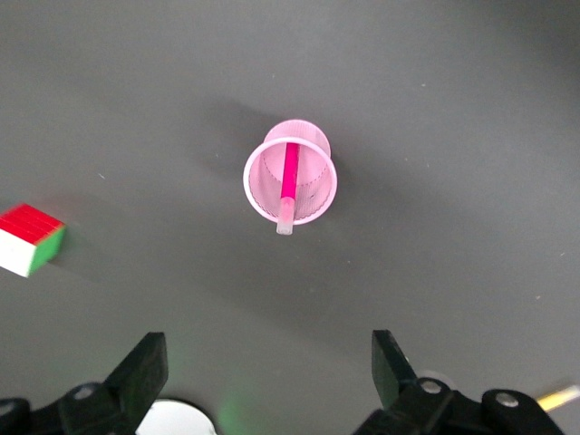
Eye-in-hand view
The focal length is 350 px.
<question>depth from camera for the spot at <237, 16>
A. 22.0 centimeters B. 36.0 centimeters</question>
<answer>B</answer>
<question>How far away from the viewer does the spot at <465, 41> sit?
A. 35.6 centimeters B. 4.8 centimeters C. 18.2 centimeters D. 9.3 centimeters</question>
<answer>A</answer>
<question>Depth ordering question: the spot at <357, 229> in front of the pink marker seen at <289, 181> relative to the camera?
A. Yes B. No</question>
<answer>B</answer>
<question>the spot at <539, 353> or the spot at <207, 131> nearer to camera
A. the spot at <539, 353> B. the spot at <207, 131></question>
<answer>B</answer>
<question>The pink cup seen at <313, 187> — depth?
A. 62.8 centimeters B. 27.1 centimeters C. 41.3 centimeters</question>
<answer>C</answer>
<question>the spot at <143, 85> vs the spot at <335, 256>, which is further away
A. the spot at <335, 256> B. the spot at <143, 85></question>
<answer>A</answer>
<question>Measure how far the spot at <335, 256> and the pink cup seen at <313, 187> are from each other.
A. 23.0 centimeters B. 85.9 centimeters C. 44.5 centimeters D. 11.9 centimeters</question>
<answer>D</answer>
